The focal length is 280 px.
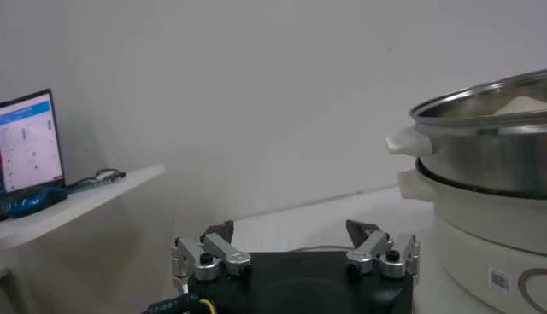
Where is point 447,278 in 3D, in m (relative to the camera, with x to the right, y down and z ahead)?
(0.225, 0.157, 0.366)

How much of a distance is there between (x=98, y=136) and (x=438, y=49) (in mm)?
896

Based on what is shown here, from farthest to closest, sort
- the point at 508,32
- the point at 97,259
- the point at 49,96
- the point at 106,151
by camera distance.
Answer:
the point at 97,259 → the point at 106,151 → the point at 49,96 → the point at 508,32

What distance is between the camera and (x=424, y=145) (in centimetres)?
31.2

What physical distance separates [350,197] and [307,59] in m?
0.355

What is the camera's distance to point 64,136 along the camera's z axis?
0.800 meters

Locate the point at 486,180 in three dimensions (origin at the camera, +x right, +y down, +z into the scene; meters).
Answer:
(0.195, 0.019, 0.258)

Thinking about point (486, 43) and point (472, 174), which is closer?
point (472, 174)

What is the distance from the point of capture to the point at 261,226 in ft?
2.237

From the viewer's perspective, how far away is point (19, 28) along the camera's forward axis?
29.47 inches

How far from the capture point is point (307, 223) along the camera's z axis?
63.3 centimetres

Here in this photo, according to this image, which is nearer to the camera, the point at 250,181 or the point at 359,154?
the point at 359,154

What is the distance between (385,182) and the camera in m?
0.708

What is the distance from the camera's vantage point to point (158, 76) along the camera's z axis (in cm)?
72.5

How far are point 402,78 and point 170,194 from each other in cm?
67.4

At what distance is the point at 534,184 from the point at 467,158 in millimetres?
54

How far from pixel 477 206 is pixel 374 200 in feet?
1.280

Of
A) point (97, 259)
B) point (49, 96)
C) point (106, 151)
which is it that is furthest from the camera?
point (97, 259)

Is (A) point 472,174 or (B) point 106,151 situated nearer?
(A) point 472,174

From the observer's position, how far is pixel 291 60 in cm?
67.1

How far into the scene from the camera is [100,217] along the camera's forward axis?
84.4 cm

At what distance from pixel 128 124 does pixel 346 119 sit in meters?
0.582

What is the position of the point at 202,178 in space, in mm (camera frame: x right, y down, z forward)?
(-201, 52, 771)
